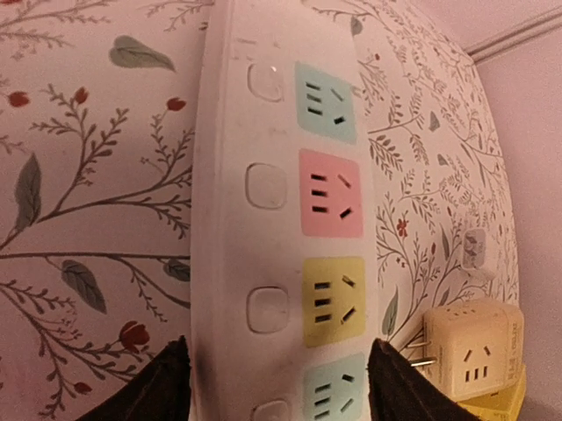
Question: If a laser pointer's dot moved from the beige plug at (472, 337) to the long white power strip at (284, 324) on a screen displaying this picture, would it travel right or left?
Answer: left

Question: To keep the long white power strip at (284, 324) from colliding with the beige plug at (472, 337), which sideways direction in the image should it not be moved, right or left?
Answer: right

